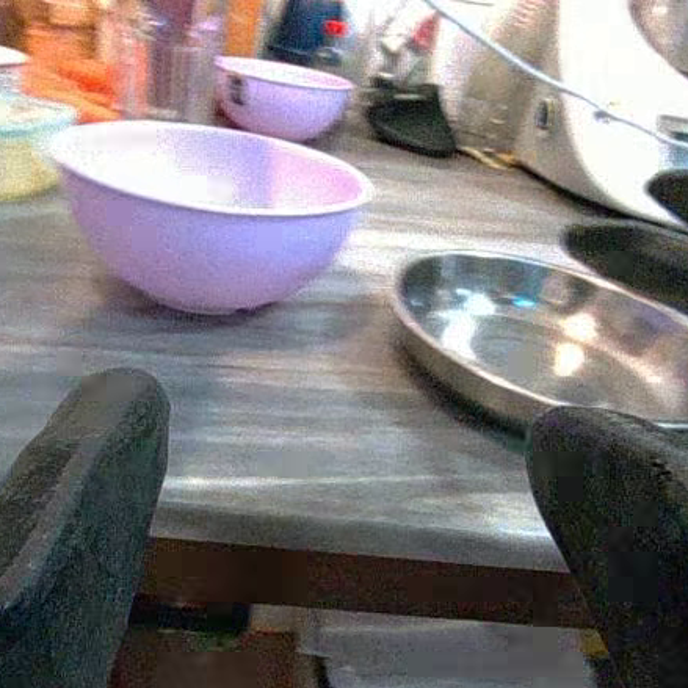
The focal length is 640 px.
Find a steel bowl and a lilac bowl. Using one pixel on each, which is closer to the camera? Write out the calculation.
Steel bowl: pixel (521, 336), depth ≈ 32.0 cm
Lilac bowl: pixel (218, 220), depth ≈ 24.3 cm
Depths: 24.3 < 32.0
Closer: lilac bowl
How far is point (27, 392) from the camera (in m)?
0.228
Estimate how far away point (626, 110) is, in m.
0.582
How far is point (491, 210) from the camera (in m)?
0.560
